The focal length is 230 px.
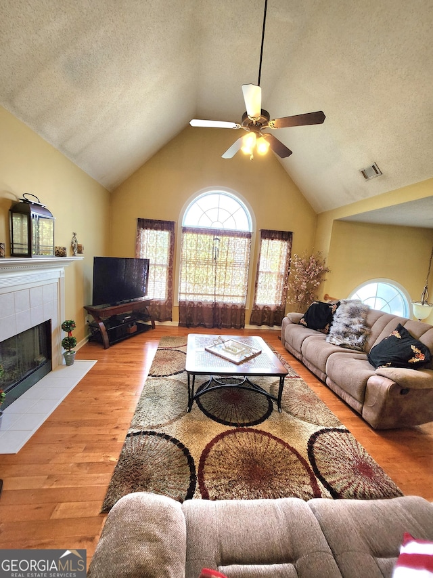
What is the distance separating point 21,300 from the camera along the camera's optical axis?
2.24m

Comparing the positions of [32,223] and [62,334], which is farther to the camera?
[62,334]

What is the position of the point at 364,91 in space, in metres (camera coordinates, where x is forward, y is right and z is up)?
(2.40, 1.56, 2.08)

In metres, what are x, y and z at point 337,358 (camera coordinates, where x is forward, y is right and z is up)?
(2.66, 1.42, -0.81)

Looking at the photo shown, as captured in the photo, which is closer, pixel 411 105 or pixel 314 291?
pixel 411 105

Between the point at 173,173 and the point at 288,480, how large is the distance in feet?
15.5

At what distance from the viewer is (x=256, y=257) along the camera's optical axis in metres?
4.74

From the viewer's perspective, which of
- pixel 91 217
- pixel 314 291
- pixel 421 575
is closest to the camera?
pixel 421 575

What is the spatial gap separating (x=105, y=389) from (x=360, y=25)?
4257mm

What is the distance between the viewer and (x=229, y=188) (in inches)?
179

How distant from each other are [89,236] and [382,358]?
13.9 ft

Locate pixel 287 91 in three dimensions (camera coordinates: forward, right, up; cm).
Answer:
(308, 96, 268)

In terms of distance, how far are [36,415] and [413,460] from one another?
320 centimetres

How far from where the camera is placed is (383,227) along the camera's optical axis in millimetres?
4488

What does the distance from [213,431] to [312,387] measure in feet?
4.70

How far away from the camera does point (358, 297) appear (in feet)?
15.9

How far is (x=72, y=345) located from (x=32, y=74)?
106 inches

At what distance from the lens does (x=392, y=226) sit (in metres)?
4.52

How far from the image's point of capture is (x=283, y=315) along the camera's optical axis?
4.92 m

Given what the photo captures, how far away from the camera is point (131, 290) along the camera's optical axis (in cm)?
403

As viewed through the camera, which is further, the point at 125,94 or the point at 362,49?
the point at 125,94

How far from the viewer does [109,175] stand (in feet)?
12.4

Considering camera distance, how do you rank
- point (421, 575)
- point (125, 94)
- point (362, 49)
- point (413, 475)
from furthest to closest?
point (125, 94), point (362, 49), point (413, 475), point (421, 575)
